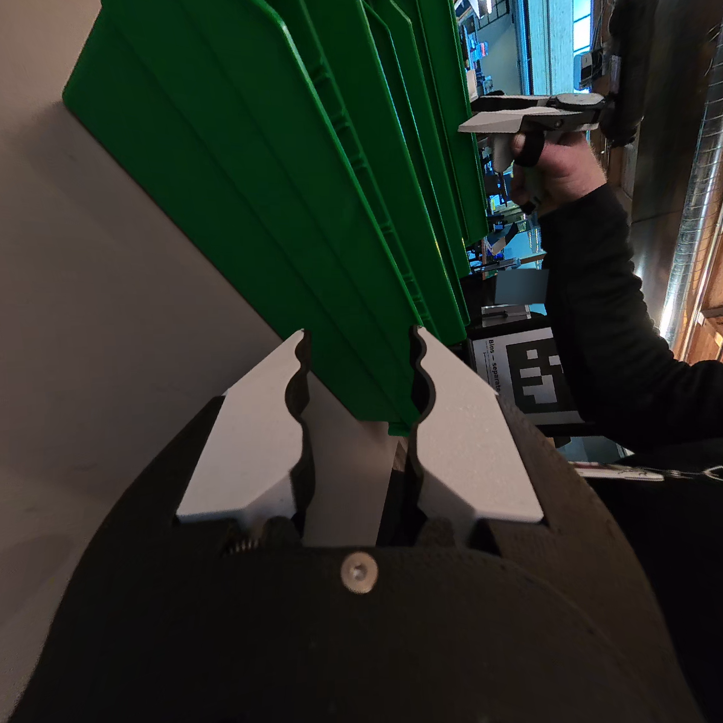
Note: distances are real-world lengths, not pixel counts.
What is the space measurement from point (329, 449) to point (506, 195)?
5.996 metres

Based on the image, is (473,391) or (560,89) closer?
(473,391)

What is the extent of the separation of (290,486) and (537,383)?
2.239 feet

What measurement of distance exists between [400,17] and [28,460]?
36.9cm

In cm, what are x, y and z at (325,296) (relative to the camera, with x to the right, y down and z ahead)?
(-2.0, -3.6, 16.8)

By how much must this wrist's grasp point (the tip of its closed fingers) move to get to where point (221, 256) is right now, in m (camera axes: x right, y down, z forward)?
(-0.077, -0.042, 0.014)

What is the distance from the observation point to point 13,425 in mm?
100

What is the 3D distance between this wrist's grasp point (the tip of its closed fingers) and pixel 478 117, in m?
0.335

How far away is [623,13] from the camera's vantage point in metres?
0.281

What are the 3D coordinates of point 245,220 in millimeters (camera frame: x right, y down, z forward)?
(-54, -66, 142)

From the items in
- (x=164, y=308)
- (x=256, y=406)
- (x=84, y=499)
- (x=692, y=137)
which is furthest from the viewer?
(x=692, y=137)

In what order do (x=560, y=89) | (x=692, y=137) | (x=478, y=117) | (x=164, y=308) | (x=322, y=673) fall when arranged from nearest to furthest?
1. (x=322, y=673)
2. (x=164, y=308)
3. (x=478, y=117)
4. (x=692, y=137)
5. (x=560, y=89)

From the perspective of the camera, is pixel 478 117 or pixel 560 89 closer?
pixel 478 117

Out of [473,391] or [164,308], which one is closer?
[473,391]

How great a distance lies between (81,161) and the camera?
0.412 feet

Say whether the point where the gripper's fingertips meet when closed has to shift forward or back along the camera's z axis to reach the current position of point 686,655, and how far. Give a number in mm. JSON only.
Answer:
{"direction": "forward", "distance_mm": 29}

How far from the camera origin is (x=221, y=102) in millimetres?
105

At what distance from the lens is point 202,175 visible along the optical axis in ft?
0.425

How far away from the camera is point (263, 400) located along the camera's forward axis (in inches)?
3.54

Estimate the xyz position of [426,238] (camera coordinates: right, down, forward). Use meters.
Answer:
(0.048, -0.091, 0.225)

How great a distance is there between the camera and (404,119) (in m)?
0.219

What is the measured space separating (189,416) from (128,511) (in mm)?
97

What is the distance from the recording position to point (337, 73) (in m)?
0.163

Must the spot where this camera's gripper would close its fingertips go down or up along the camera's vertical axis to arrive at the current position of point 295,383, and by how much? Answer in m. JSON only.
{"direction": "down", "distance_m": 0.023}

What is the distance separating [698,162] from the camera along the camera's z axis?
278.7 cm

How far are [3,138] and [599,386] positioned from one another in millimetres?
559

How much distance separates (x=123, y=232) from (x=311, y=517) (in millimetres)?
204
